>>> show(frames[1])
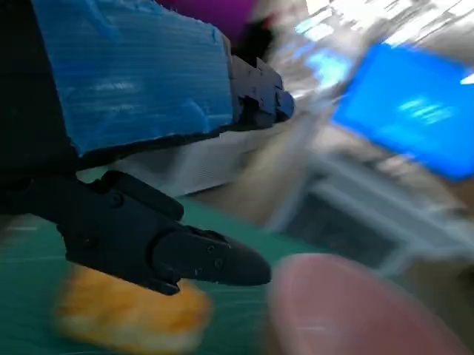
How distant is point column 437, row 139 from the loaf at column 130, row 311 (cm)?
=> 126.4cm.
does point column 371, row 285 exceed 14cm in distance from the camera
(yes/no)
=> Yes.
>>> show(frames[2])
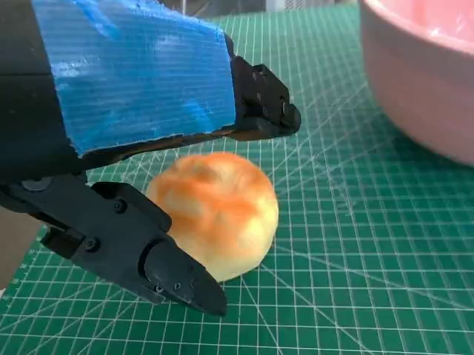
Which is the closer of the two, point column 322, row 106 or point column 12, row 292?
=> Point column 12, row 292.
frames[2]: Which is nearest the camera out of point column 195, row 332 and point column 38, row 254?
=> Point column 195, row 332.
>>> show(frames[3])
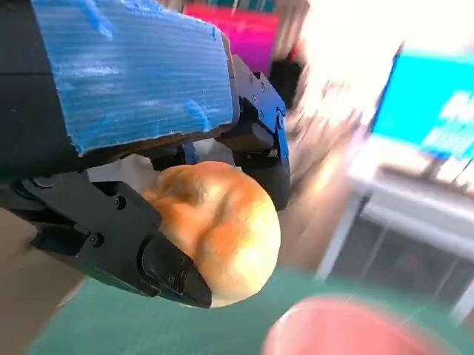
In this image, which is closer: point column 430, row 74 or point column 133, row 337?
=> Point column 133, row 337.
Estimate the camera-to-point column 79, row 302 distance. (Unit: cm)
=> 34.3cm.
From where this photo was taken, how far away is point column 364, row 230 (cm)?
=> 128.0cm.
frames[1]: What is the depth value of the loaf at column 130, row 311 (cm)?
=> 24.6cm.
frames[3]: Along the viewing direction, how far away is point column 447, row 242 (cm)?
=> 97.0cm.
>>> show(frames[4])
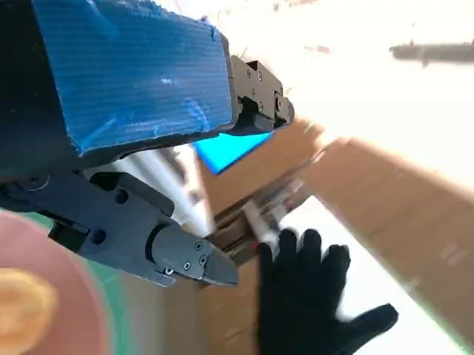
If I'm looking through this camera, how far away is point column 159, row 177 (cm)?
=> 114.8cm.
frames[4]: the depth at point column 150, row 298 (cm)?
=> 210.3cm.
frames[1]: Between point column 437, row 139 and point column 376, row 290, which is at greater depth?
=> Point column 437, row 139.
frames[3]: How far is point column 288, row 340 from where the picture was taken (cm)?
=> 30.4cm.
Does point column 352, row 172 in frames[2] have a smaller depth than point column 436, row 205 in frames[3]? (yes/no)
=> Yes.
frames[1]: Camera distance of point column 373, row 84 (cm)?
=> 115.7cm.
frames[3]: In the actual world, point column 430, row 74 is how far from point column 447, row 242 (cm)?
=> 59.8cm.
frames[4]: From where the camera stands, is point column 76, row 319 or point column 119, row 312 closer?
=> Point column 76, row 319.
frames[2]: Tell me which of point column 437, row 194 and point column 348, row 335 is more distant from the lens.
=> Point column 437, row 194.
